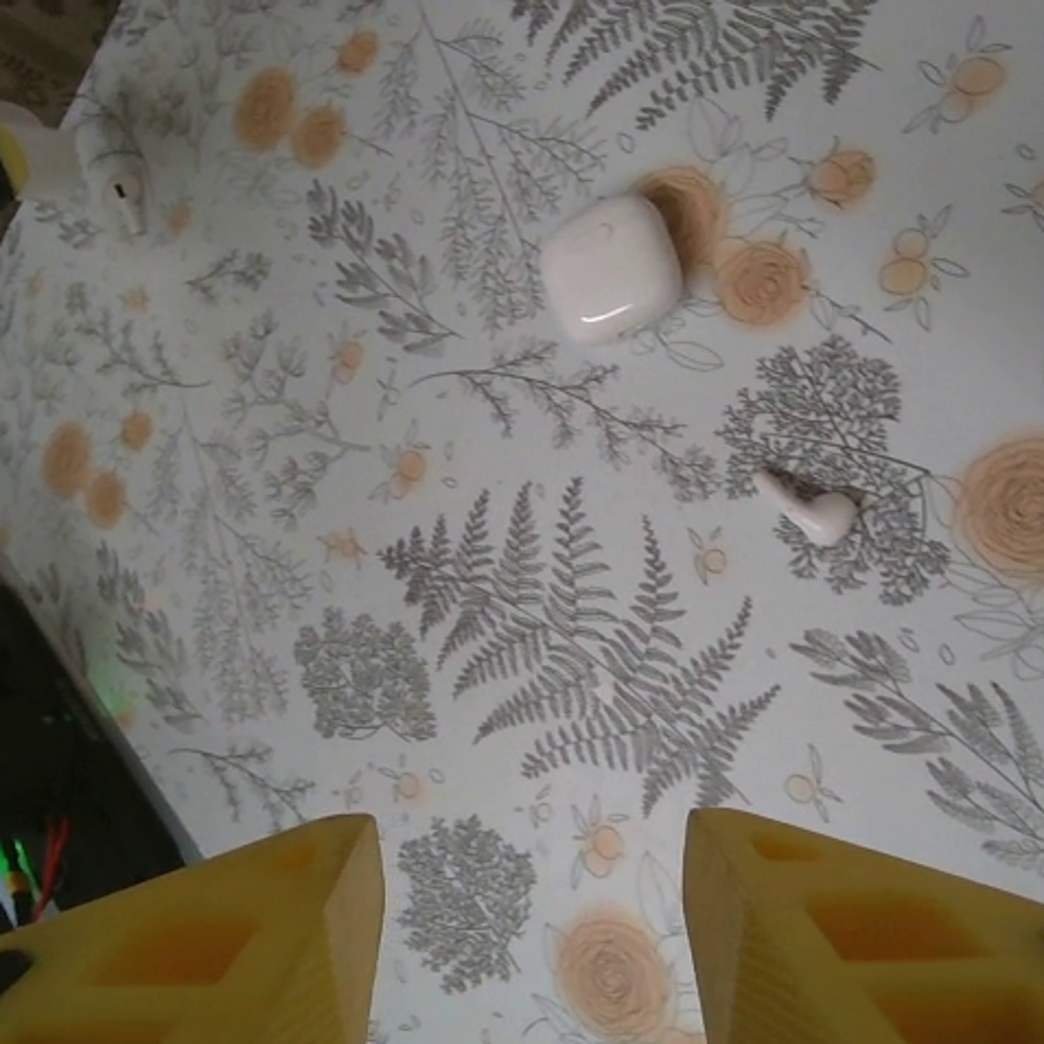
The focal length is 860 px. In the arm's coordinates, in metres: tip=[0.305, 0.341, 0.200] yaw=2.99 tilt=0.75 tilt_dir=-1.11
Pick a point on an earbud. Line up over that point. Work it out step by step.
Earbud: at (819, 515)
Where the gripper would land: (821, 722)
Offset right in the image ≈ 0.005 m
Offset up in the image ≈ 0.060 m
Image right, in the arm's axes = (cos(yaw), sin(yaw)) = (cos(2.99), sin(2.99)) = (-0.989, 0.151)
Image up, in the arm's axes = (-sin(yaw), cos(yaw)) = (-0.151, -0.989)
Move = offset right · image right + offset up · image up = 0.005 · (-0.989, 0.151) + 0.060 · (-0.151, -0.989) = (-0.014, -0.059) m
Target = tip + move = (0.305, 0.341) + (-0.014, -0.059) = (0.291, 0.282) m
Distance to move = √((-0.014)² + (-0.059)²) = 0.061 m
Lined up to begin with (within 0.02 m)? 0.061 ≥ 0.02, so no
